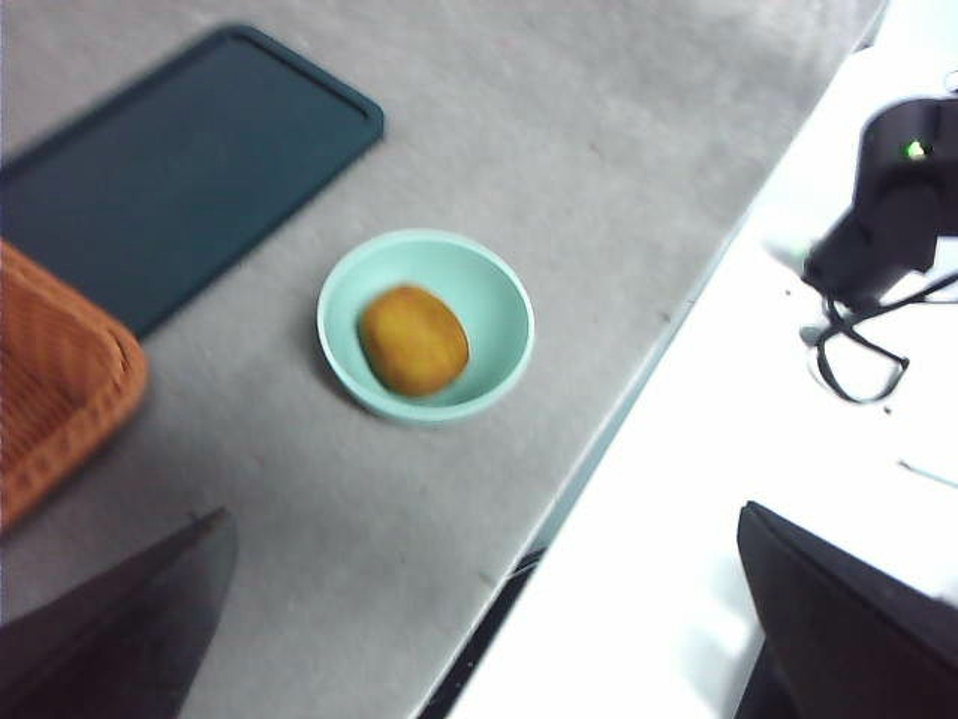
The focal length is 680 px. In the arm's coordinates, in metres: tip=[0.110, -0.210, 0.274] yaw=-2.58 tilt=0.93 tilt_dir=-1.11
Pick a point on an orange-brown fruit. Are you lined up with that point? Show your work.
Orange-brown fruit: at (415, 339)
Going straight down, the gripper lands at: (428, 693)
Gap right in the image ≈ -0.017 m
Gap up in the image ≈ 0.176 m
Image right, in the arm's axes = (cos(yaw), sin(yaw)) = (cos(-2.58), sin(-2.58)) = (-0.846, -0.533)
Image up, in the arm's axes = (-sin(yaw), cos(yaw)) = (0.533, -0.846)
Move = gap right × image right + gap up × image up = -0.017 × (-0.846, -0.533) + 0.176 × (0.533, -0.846) = (0.108, -0.140) m
New position = tip + move = (0.110, -0.210) + (0.108, -0.140) = (0.218, -0.350) m
Length of the move = √(0.108² + (-0.140)²) = 0.177 m
Lined up (within 0.02 m)? 0.177 ≥ 0.02, so no
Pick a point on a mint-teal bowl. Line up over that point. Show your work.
Mint-teal bowl: at (505, 292)
Going straight down, the gripper lands at: (428, 693)
Gap right in the image ≈ 0.036 m
Gap up in the image ≈ 0.217 m
Image right, in the arm's axes = (cos(yaw), sin(yaw)) = (cos(-2.58), sin(-2.58)) = (-0.846, -0.533)
Image up, in the arm's axes = (-sin(yaw), cos(yaw)) = (0.533, -0.846)
Move = gap right × image right + gap up × image up = 0.036 × (-0.846, -0.533) + 0.217 × (0.533, -0.846) = (0.085, -0.203) m
New position = tip + move = (0.110, -0.210) + (0.085, -0.203) = (0.195, -0.413) m
Length of the move = √(0.085² + (-0.203)²) = 0.220 m
Lined up to begin with (within 0.02 m)? 0.220 ≥ 0.02, so no
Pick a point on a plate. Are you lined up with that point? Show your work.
Plate: at (180, 164)
Going straight down, the gripper lands at: (428, 693)
Gap right in the image ≈ -0.185 m
Gap up in the image ≈ 0.324 m
Image right, in the arm's axes = (cos(yaw), sin(yaw)) = (cos(-2.58), sin(-2.58)) = (-0.846, -0.533)
Image up, in the arm's axes = (-sin(yaw), cos(yaw)) = (0.533, -0.846)
Move = gap right × image right + gap up × image up = -0.185 × (-0.846, -0.533) + 0.324 × (0.533, -0.846) = (0.329, -0.175) m
New position = tip + move = (0.110, -0.210) + (0.329, -0.175) = (0.439, -0.385) m
Length of the move = √(0.329² + (-0.175)²) = 0.373 m
Lined up (within 0.02 m)? 0.373 ≥ 0.02, so no
